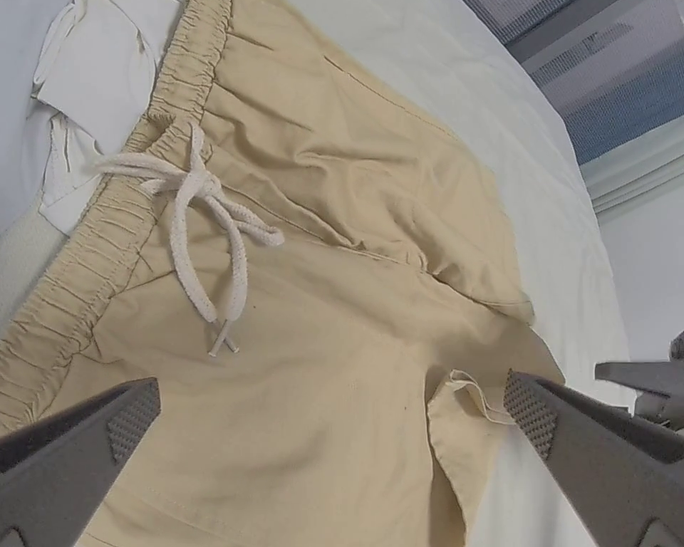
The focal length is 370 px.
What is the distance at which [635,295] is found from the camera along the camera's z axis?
1161 millimetres

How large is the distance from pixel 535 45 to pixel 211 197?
1.280 m

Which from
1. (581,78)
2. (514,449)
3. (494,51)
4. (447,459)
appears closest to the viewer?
(447,459)

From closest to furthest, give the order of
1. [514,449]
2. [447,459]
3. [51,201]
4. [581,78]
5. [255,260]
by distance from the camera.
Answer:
[51,201] < [255,260] < [447,459] < [514,449] < [581,78]

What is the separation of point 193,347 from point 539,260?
508mm

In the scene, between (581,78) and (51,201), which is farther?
(581,78)

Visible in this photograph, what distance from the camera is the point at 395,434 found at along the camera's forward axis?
9.80 inches

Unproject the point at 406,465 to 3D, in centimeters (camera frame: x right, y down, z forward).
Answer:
(4.5, 13.6, 24.9)

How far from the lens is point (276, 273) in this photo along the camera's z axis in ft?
0.707

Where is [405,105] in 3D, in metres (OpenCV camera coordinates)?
(0.072, -0.182, 0.372)

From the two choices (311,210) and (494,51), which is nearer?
(311,210)

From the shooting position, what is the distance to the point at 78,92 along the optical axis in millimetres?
137

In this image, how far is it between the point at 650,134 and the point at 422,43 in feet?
3.829

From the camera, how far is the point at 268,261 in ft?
0.699

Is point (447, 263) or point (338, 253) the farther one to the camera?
point (447, 263)

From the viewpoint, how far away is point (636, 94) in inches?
41.91

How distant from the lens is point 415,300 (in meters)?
0.283

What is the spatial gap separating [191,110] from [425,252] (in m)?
0.216

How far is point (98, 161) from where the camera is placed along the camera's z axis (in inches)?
5.66

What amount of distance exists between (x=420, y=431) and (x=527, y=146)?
62.6 centimetres

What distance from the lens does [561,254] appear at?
1.988 ft

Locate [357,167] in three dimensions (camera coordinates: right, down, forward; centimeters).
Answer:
(1.2, -7.8, 26.1)

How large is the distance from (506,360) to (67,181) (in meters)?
0.360
